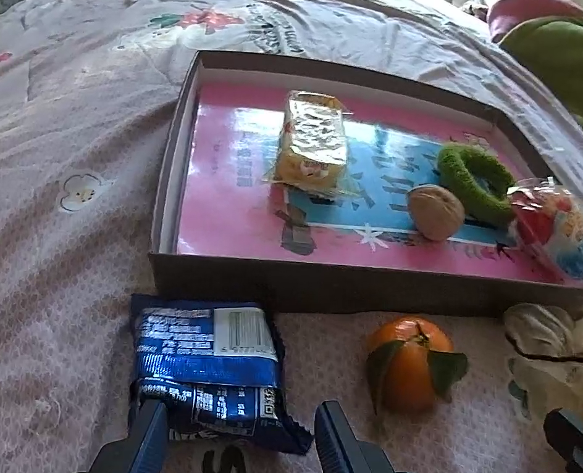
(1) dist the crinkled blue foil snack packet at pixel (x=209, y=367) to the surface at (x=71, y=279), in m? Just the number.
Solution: 0.082
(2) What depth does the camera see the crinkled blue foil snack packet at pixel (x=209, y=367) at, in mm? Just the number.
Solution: 120
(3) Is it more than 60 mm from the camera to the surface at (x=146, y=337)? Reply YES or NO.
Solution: YES
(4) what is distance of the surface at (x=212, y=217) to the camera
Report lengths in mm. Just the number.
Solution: 195
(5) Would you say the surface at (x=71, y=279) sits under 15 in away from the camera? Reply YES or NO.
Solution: YES
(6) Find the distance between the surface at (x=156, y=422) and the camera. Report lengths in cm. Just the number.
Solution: 9.2
